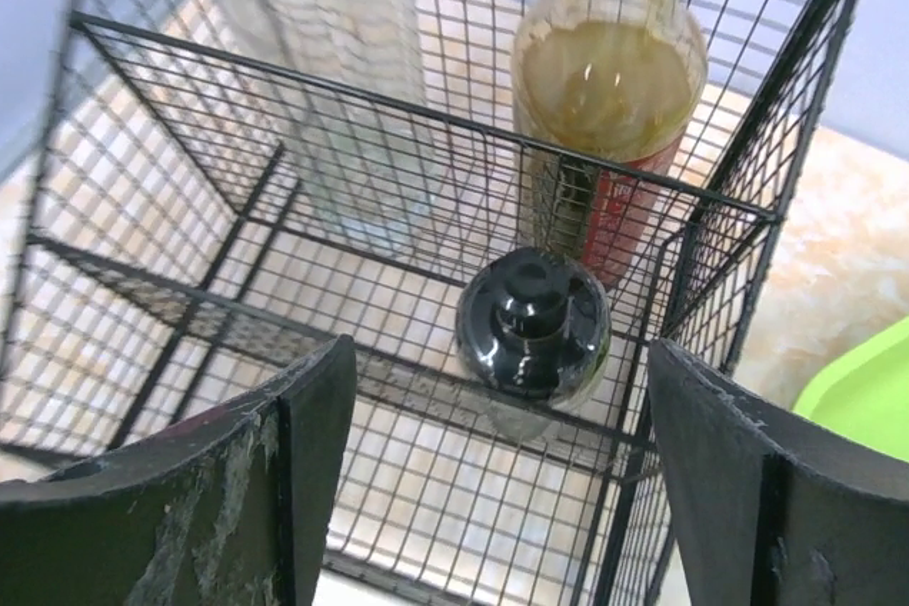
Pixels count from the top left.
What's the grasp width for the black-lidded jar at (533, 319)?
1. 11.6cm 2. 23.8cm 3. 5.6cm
3
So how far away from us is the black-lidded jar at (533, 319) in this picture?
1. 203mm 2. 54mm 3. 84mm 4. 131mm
1
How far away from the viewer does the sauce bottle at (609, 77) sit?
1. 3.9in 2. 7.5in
2
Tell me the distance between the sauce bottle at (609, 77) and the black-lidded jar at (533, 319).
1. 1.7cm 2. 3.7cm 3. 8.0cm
3
